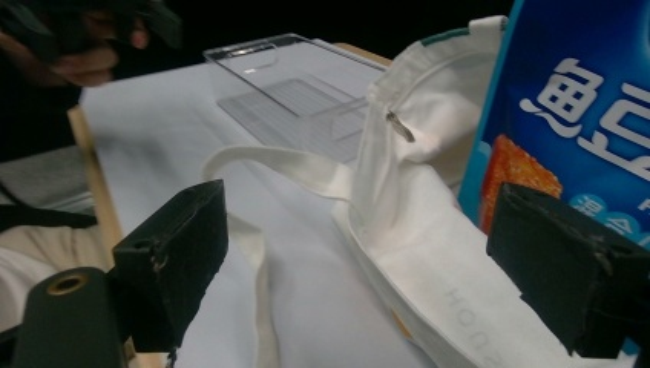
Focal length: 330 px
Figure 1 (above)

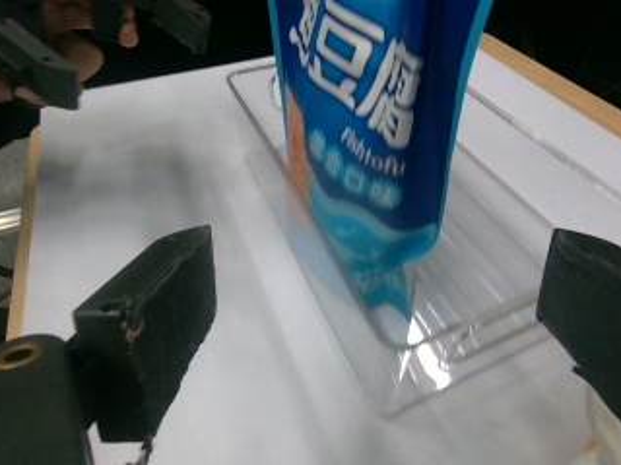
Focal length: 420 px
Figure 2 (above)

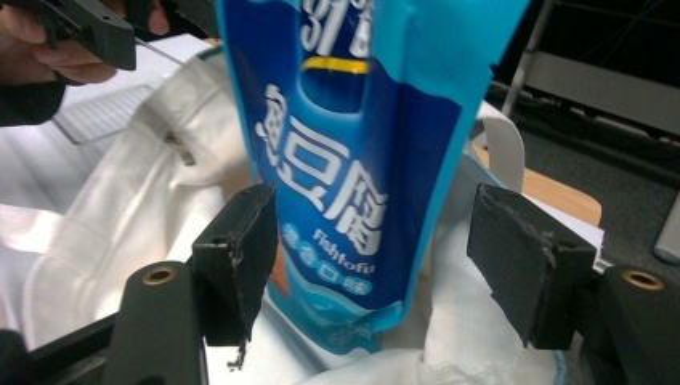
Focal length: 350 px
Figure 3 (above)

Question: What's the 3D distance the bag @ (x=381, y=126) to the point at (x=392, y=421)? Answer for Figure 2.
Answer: approximately 15.0 cm

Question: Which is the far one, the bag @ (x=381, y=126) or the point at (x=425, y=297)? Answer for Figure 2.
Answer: the point at (x=425, y=297)

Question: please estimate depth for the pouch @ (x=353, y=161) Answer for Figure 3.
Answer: approximately 15.0 cm

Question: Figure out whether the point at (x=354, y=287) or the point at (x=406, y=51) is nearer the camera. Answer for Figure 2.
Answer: the point at (x=406, y=51)

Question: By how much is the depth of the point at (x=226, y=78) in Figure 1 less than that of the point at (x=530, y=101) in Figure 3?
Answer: 128.5 cm

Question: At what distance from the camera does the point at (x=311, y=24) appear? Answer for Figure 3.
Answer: approximately 15.1 cm

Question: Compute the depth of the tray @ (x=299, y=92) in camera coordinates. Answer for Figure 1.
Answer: approximately 54.3 cm

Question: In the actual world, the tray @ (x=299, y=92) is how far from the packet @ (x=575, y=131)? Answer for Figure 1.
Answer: approximately 42.1 cm

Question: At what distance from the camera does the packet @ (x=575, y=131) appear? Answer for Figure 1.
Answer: approximately 18.2 cm

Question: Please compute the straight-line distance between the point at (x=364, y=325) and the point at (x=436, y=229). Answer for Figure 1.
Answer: approximately 8.6 cm

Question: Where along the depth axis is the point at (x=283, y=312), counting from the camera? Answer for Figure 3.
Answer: approximately 24.4 cm

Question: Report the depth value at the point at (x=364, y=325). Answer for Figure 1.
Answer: approximately 23.5 cm

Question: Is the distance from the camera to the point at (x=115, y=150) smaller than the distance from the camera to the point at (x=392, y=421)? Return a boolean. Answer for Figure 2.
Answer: false

